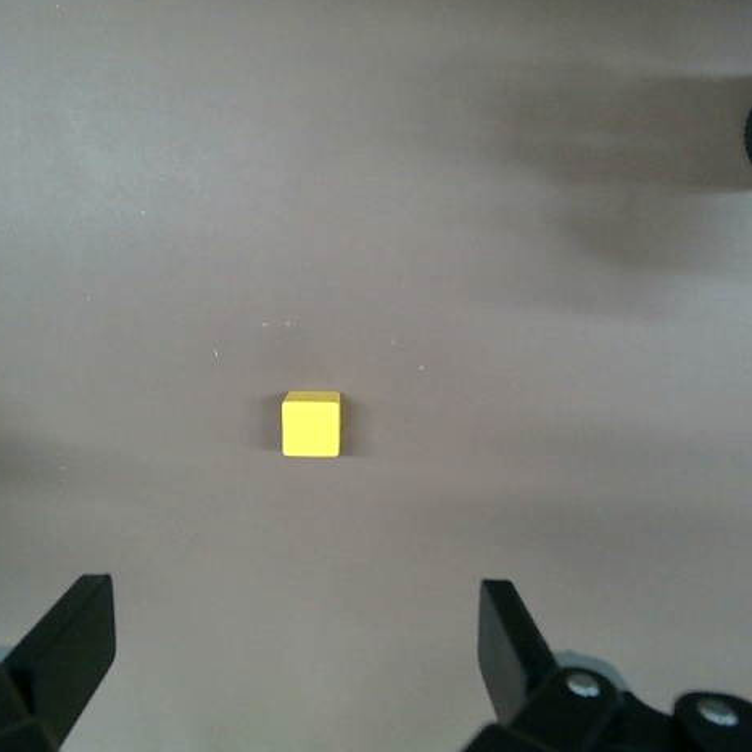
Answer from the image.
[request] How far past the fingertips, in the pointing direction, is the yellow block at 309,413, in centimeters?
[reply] 37.9
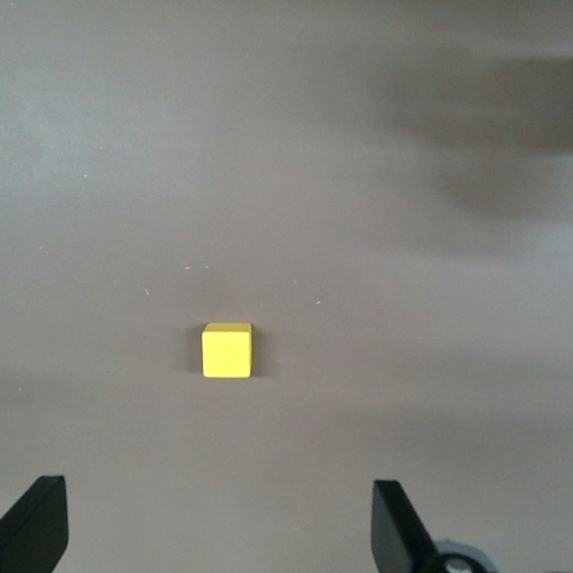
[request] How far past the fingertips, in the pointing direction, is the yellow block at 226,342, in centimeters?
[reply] 38.0
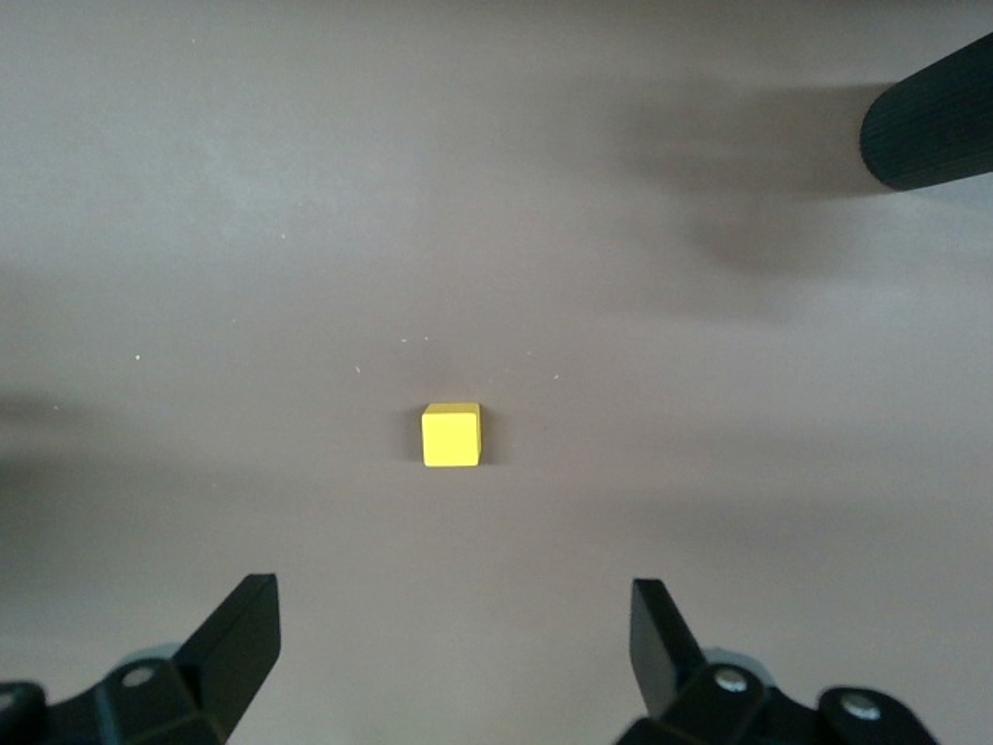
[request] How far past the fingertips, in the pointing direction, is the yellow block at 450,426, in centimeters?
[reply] 37.7
